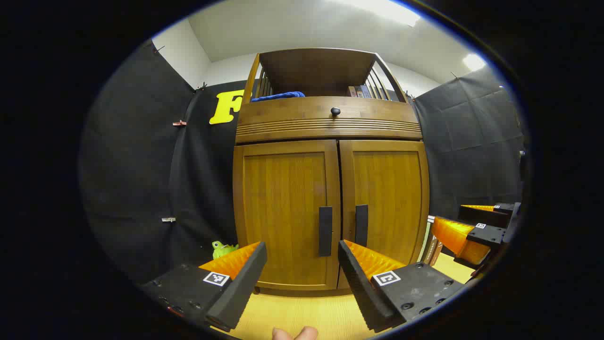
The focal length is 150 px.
> Give me the range from the camera to the spot at (245, 100). Use mm.
447
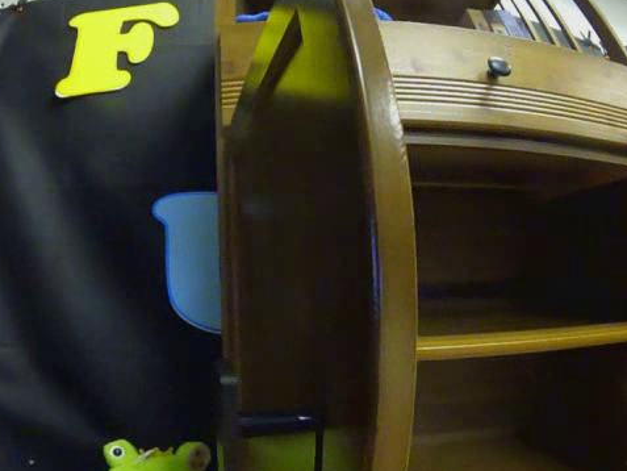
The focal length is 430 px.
> Give me the range from the camera to the spot at (564, 179). Use mm.
589
